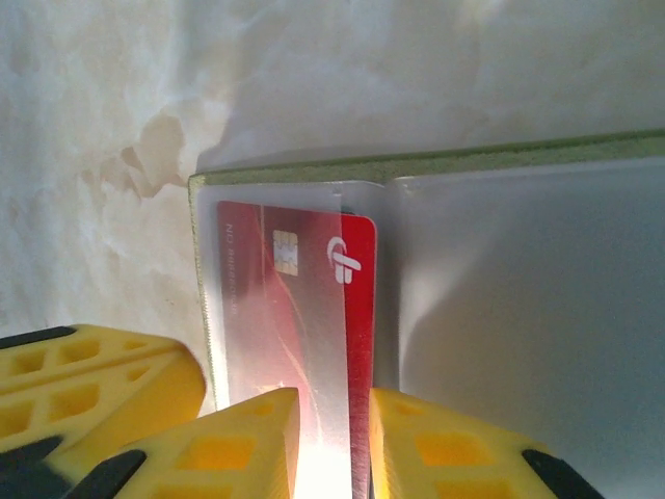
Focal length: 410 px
Q: What's the depth to the surface at column 596, row 76?
a: 2.8 inches
b: 5.6 inches
A: a
Q: What is the true 3D distance from the surface at column 596, row 76 to the surface at column 417, row 464?
a: 2.8 inches
b: 1.9 inches
A: a
Q: How far is the surface at column 618, row 98 from where the picture was taken?
a: 4.5 inches
b: 7.5 inches
c: 2.7 inches
A: c
Q: Depth reading at the surface at column 611, row 43?
a: 3.8 inches
b: 2.7 inches
A: b
Q: Say the depth of the surface at column 107, row 324.
a: 12.0 inches
b: 19.1 inches
c: 4.8 inches
d: 7.6 inches
A: d
